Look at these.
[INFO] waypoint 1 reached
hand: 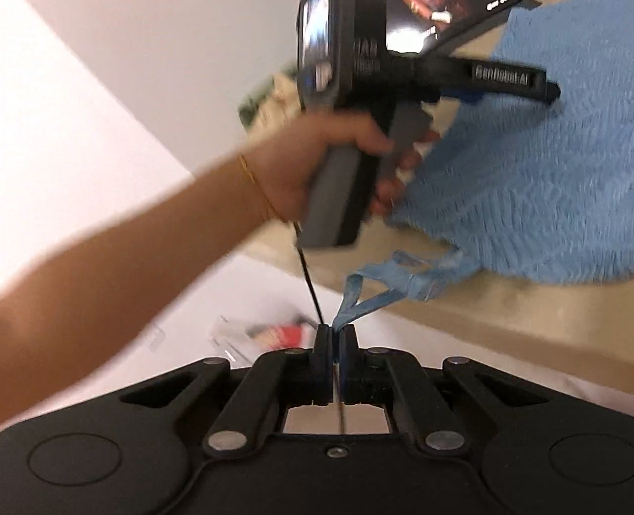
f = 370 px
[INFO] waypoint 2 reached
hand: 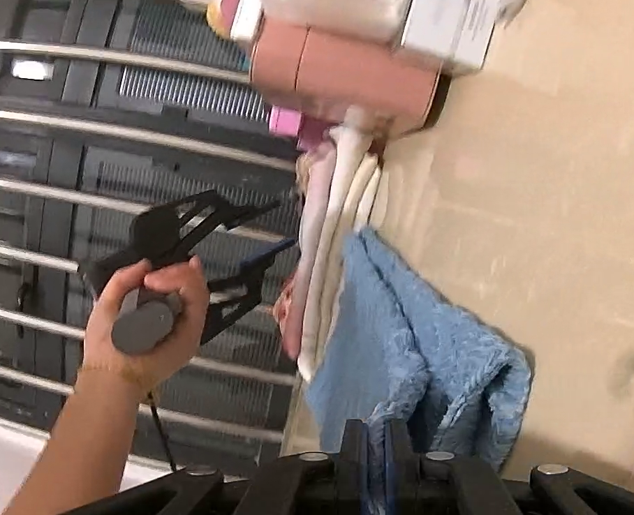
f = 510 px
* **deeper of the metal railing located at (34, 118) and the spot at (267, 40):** the metal railing located at (34, 118)
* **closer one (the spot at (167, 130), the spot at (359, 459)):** the spot at (359, 459)
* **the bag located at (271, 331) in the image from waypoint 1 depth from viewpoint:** 122 cm
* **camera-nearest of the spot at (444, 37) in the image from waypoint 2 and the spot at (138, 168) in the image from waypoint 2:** the spot at (444, 37) in the image from waypoint 2
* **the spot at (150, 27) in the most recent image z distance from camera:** 84 cm
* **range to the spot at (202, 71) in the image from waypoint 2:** 83 cm
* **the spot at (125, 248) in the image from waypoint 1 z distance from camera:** 21 cm
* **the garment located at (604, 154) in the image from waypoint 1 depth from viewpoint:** 16 cm
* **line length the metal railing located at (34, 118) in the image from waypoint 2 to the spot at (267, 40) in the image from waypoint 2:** 76 cm
